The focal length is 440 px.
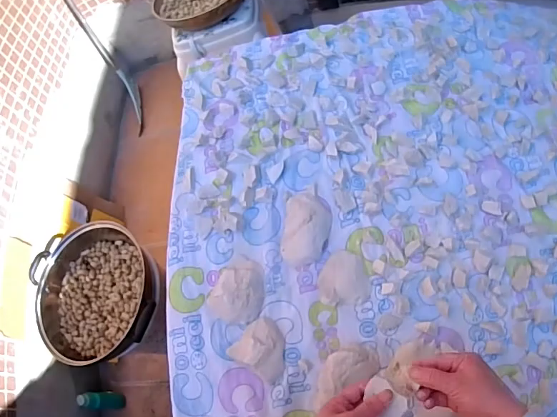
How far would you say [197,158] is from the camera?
80.7cm

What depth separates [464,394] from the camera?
400mm

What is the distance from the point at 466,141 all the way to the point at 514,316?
29.3 cm

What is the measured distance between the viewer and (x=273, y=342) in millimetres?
617

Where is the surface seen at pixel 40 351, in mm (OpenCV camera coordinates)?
(-735, 383, 1143)

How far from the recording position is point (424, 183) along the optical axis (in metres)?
0.652

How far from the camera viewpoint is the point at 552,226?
58.3 centimetres

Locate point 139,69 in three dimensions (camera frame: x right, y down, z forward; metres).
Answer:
(-0.689, -0.696, 2.018)

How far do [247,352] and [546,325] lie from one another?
1.437ft

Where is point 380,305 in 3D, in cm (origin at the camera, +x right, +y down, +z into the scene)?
(14.4, 13.7, 60.6)

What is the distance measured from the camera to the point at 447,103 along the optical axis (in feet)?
2.311

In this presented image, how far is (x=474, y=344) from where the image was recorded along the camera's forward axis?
1.792 feet

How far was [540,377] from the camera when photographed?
500 mm

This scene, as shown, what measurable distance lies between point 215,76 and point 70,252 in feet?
1.904

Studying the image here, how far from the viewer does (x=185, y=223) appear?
29.64 inches

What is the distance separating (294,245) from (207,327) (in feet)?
0.607

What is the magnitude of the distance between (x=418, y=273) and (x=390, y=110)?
0.293 metres
